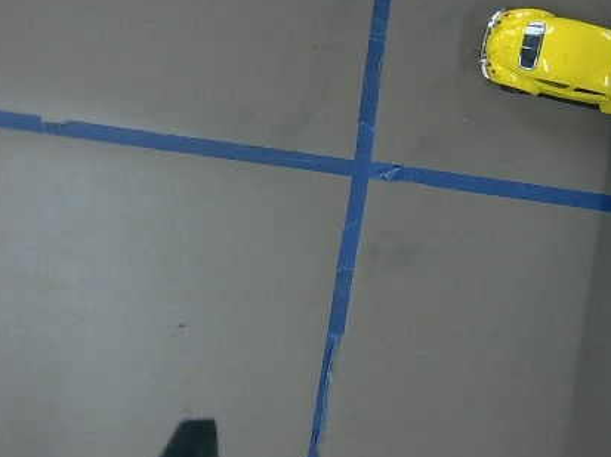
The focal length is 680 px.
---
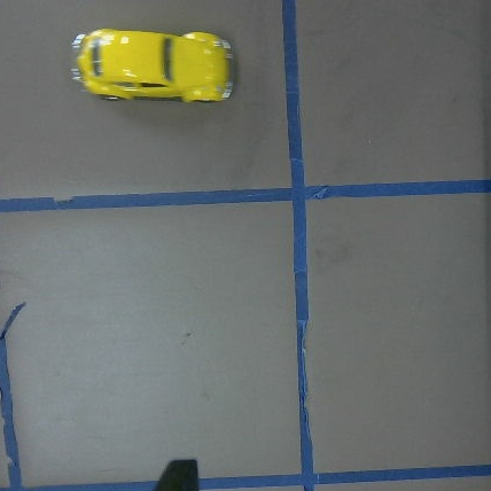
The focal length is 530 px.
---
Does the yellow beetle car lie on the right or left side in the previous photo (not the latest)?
Right
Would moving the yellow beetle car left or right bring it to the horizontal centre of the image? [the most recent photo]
Right
